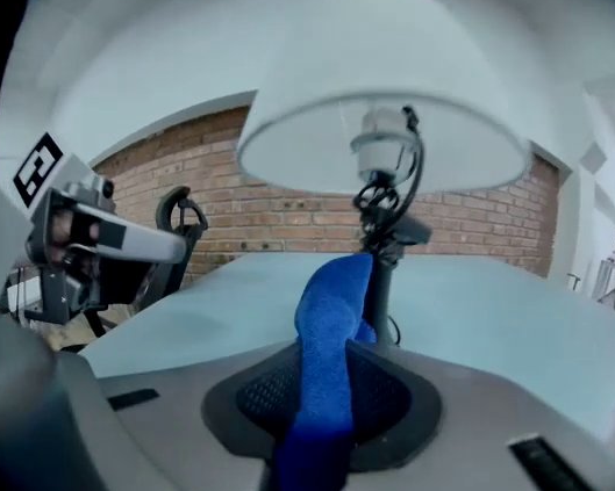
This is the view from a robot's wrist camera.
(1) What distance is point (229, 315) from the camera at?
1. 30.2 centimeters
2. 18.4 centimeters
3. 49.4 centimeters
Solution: 1
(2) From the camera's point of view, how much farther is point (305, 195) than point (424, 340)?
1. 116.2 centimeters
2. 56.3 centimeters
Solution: 2
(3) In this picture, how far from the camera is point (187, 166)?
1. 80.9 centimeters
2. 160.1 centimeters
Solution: 1
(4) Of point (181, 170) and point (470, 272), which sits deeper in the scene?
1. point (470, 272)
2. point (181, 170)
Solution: 2
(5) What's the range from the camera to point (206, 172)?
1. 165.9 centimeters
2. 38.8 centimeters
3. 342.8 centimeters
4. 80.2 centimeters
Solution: 4
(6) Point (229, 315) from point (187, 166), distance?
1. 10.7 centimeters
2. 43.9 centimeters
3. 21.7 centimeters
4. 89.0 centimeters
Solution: 4
